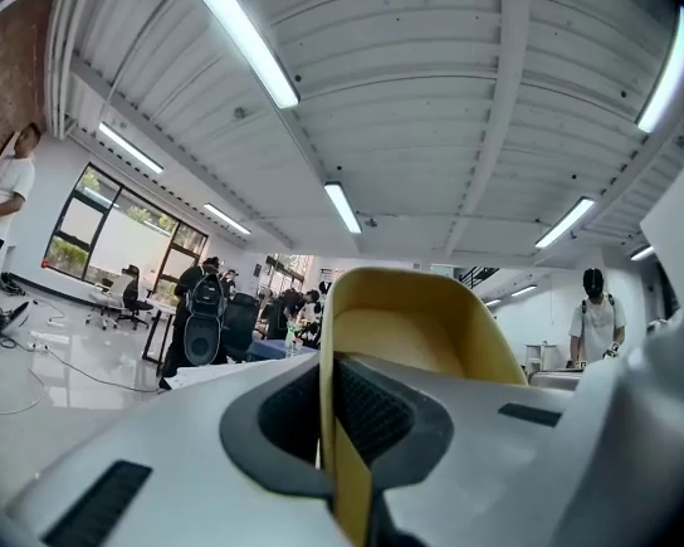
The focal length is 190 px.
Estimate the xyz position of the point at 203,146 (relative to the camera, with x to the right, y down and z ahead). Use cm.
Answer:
(-195.2, -178.6, 195.0)

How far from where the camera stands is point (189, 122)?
1.528 metres

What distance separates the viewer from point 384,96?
1.255m

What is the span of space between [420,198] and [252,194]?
284.4 centimetres

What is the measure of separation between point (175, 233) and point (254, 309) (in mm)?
3453

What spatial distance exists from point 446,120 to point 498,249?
3.239 metres

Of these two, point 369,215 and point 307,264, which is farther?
point 307,264

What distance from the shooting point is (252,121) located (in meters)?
1.607

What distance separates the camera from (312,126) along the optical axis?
5.441 feet

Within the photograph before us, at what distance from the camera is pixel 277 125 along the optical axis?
1662 millimetres

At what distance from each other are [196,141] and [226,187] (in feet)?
3.636

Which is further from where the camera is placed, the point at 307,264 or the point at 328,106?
the point at 307,264

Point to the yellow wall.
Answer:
(420, 330)

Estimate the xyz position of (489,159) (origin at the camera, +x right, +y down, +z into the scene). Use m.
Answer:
(1.489, -1.105, 1.441)

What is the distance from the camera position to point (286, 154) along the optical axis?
2.083m

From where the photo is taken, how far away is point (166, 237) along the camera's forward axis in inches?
138.07

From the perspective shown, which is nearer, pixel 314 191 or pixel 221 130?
pixel 221 130

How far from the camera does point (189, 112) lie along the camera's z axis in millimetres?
1389
